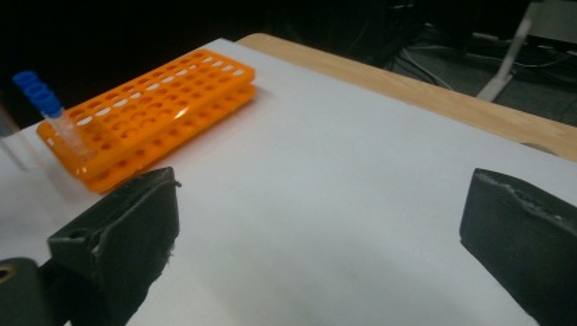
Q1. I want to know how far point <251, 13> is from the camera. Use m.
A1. 1.47 m.

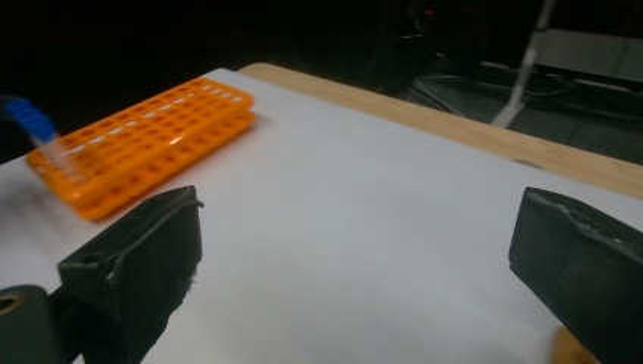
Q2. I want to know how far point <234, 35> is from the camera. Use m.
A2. 1.41 m.

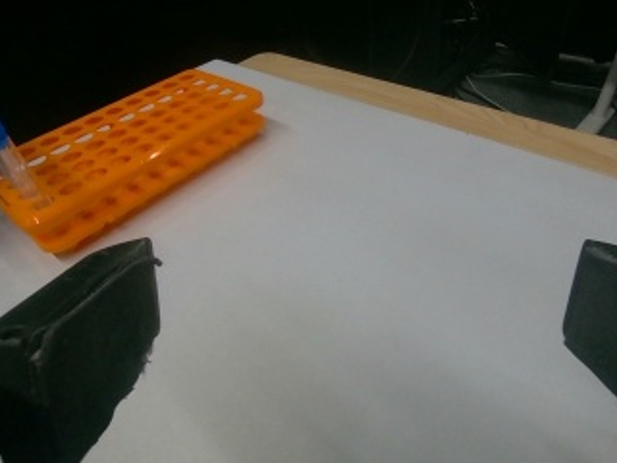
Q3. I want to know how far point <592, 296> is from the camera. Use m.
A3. 0.08 m.

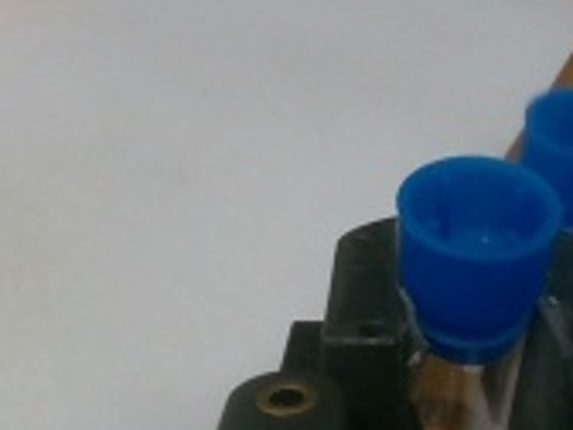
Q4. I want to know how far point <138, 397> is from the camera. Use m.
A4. 0.22 m.

